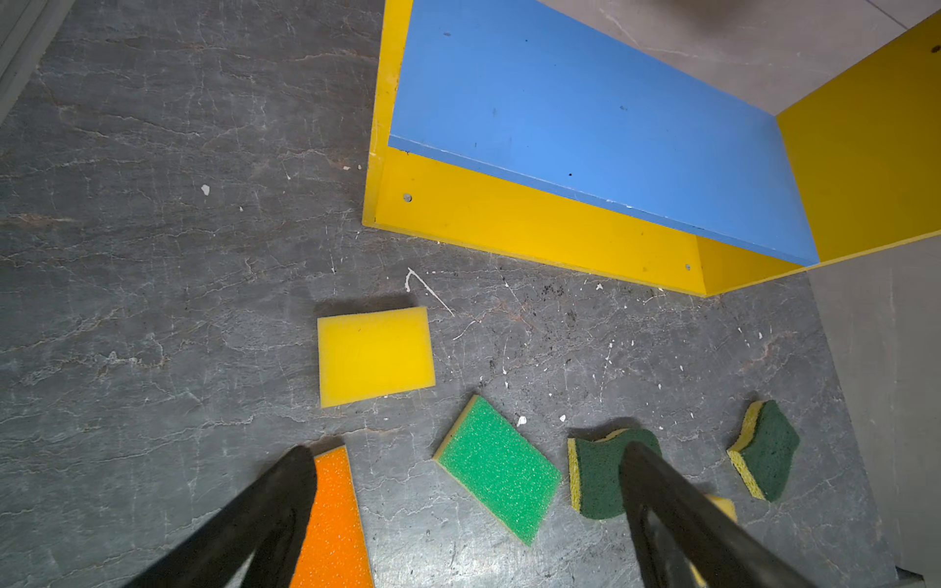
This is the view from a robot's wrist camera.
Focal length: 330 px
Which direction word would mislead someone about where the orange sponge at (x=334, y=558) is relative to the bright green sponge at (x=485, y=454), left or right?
right
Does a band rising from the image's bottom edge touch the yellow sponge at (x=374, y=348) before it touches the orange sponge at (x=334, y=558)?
no
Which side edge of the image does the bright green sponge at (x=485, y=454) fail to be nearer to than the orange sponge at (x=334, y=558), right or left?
left
